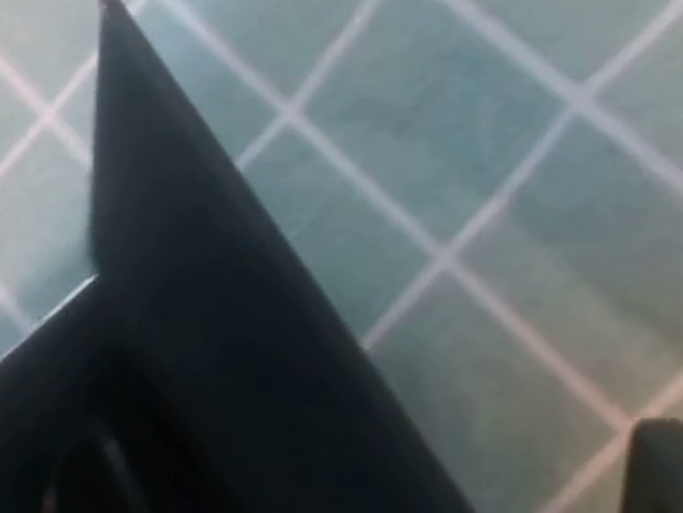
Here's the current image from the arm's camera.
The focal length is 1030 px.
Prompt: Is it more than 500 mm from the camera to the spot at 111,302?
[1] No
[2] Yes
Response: 1

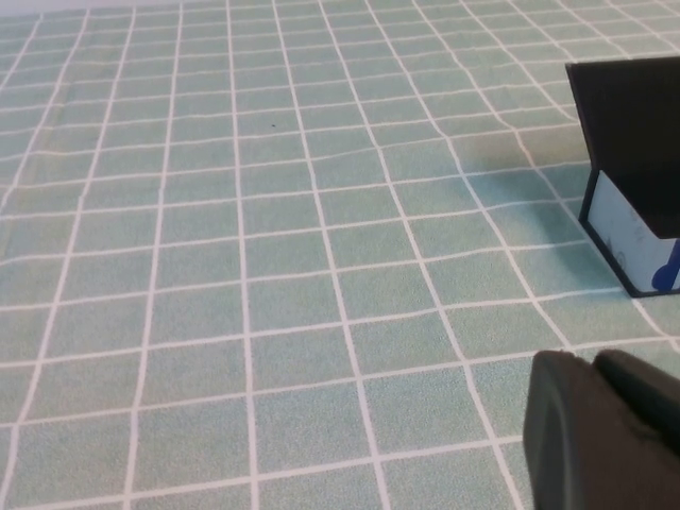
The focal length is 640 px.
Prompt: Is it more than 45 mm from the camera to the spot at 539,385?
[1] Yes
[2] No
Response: 1

